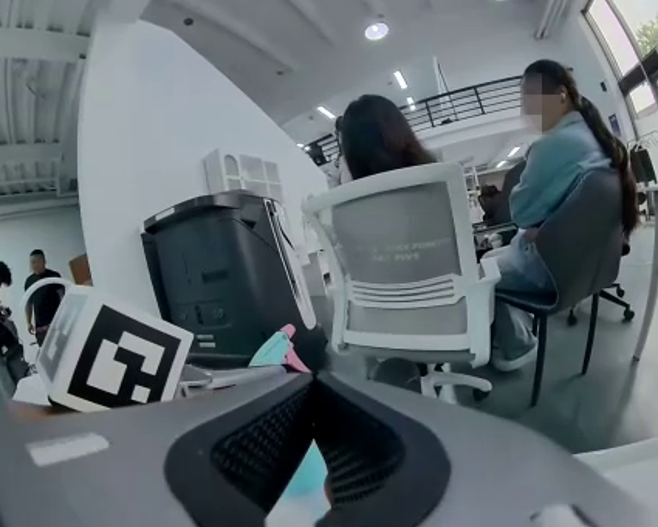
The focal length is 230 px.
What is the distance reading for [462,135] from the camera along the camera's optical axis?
13.216 feet

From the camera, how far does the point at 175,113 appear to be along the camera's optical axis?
1.83m

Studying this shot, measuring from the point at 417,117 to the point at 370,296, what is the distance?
556.5 centimetres

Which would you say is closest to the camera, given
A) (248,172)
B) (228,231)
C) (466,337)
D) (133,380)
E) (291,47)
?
(133,380)

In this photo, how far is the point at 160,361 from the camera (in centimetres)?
11.0

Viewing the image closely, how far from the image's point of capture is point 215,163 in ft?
6.96

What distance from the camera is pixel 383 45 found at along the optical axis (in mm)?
3960

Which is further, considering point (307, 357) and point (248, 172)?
point (248, 172)

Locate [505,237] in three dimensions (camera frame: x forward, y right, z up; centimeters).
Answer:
(119.3, 103.5, 14.5)

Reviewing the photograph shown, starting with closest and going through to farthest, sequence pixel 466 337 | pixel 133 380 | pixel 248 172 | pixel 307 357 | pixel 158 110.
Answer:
pixel 133 380, pixel 466 337, pixel 307 357, pixel 158 110, pixel 248 172

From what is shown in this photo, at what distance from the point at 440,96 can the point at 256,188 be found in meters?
4.49

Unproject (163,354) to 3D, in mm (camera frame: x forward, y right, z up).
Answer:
(113, -96, -53)

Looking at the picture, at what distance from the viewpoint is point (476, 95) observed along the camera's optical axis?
3.68m

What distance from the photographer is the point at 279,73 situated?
490.6cm

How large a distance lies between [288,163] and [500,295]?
3315 mm

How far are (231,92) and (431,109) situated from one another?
4263 millimetres

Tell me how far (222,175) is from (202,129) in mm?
659

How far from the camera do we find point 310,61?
4615mm

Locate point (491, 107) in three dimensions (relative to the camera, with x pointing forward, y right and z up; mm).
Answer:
(3722, 3368, 3151)

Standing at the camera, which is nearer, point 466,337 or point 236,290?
point 466,337

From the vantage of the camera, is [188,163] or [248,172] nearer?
[188,163]

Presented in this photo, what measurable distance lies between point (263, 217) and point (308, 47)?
5.69 metres

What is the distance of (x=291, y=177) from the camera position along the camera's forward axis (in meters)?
3.36
